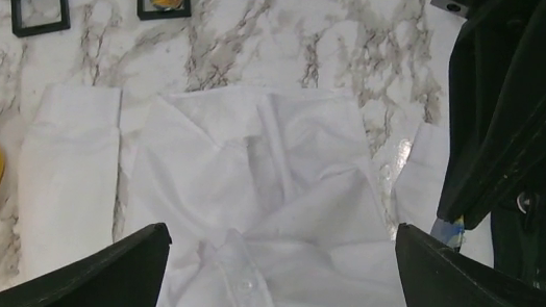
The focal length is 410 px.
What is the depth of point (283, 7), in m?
0.555
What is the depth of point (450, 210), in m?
0.167
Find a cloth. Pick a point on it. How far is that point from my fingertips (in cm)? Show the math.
Where the fingertips would meet: pixel (280, 234), depth: about 14.9 cm
Cloth: pixel (69, 157), depth: about 47.1 cm
Ahead = object depth - fingertip depth = 47.1 - 14.9 = 32.2 cm
Right of the fingertips: about -25.9 cm
Down from the fingertips: about -4.8 cm
Total distance = sqrt(ahead^2 + right^2 + down^2) = sqrt(32.2^2 + (-25.9)^2 + (-4.8)^2) = 41.6 cm
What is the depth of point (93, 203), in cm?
45.8
